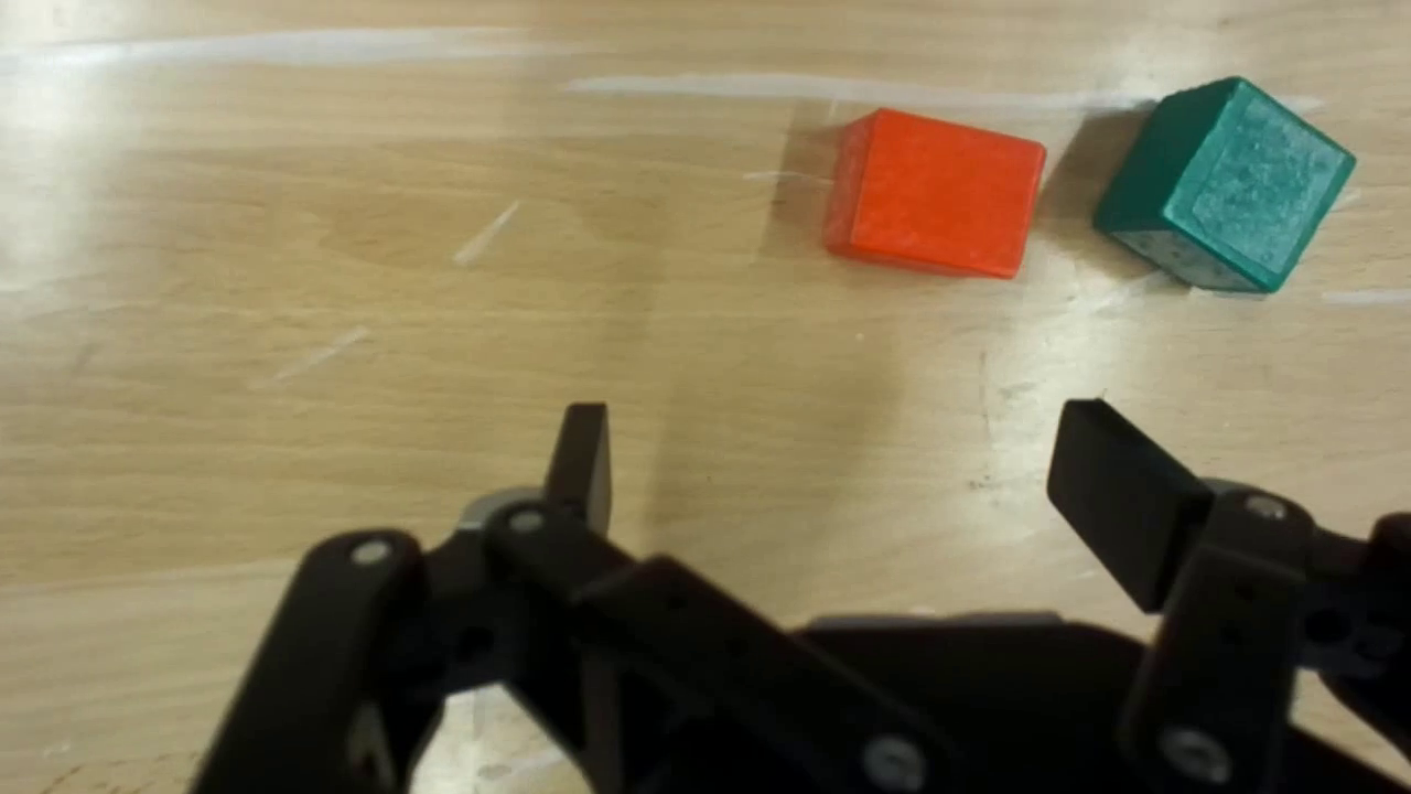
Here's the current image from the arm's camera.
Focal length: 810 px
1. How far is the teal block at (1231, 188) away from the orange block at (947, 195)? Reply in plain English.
Close to 6.2 centimetres.
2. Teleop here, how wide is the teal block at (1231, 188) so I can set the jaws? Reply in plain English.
4.3 centimetres or so.
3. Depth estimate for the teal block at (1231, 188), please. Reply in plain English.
About 17.1 centimetres from the camera.
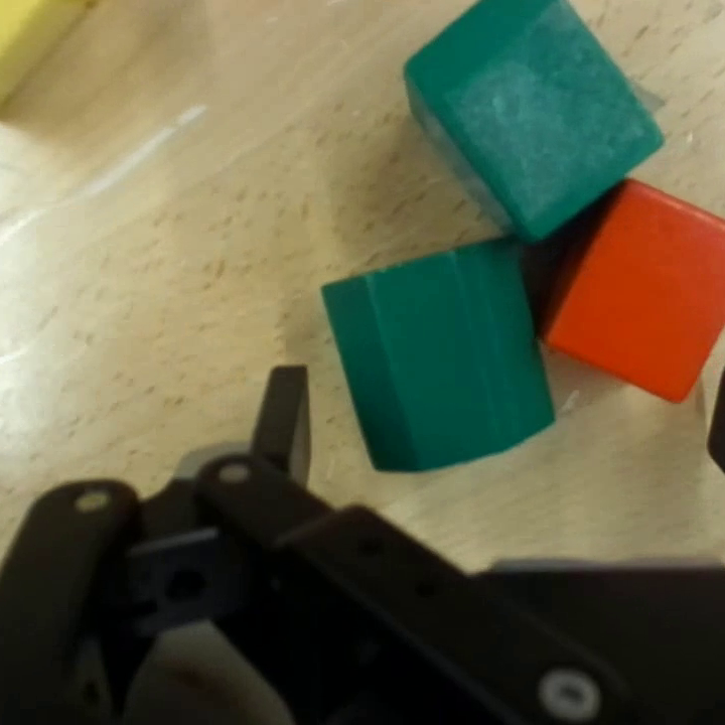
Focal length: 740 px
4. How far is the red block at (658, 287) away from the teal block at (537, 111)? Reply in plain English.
Close to 4.3 centimetres.
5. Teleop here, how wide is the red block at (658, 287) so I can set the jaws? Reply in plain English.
3.2 centimetres or so.
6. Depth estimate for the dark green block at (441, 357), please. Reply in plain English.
About 14.9 centimetres from the camera.
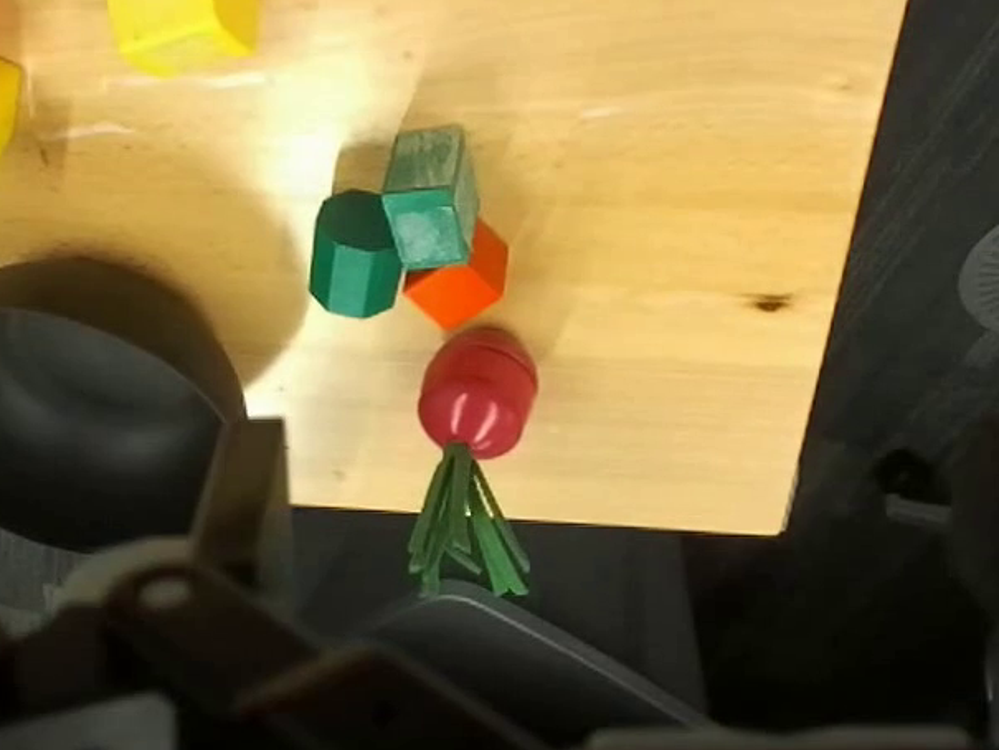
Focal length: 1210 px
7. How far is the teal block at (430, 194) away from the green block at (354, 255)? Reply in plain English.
Close to 4.7 centimetres.
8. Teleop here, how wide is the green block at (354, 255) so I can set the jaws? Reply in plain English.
3.4 centimetres or so.
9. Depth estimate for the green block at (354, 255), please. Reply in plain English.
About 48.1 centimetres from the camera.
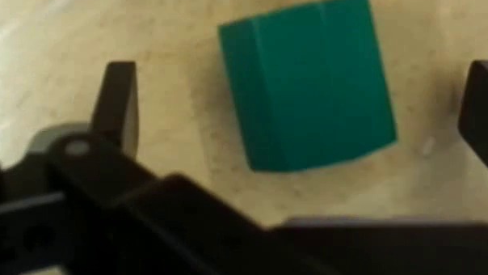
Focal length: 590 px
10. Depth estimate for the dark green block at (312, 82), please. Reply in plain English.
About 15.1 centimetres from the camera.
